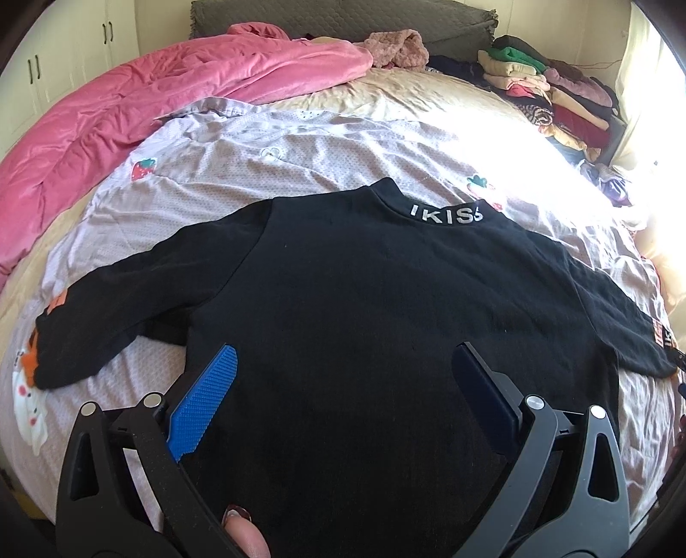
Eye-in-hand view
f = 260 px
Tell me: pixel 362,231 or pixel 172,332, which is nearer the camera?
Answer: pixel 172,332
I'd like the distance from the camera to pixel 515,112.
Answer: around 825 millimetres
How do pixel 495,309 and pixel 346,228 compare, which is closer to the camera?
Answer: pixel 495,309
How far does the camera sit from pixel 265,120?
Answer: around 434 millimetres
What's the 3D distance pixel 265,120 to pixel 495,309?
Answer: around 490 millimetres
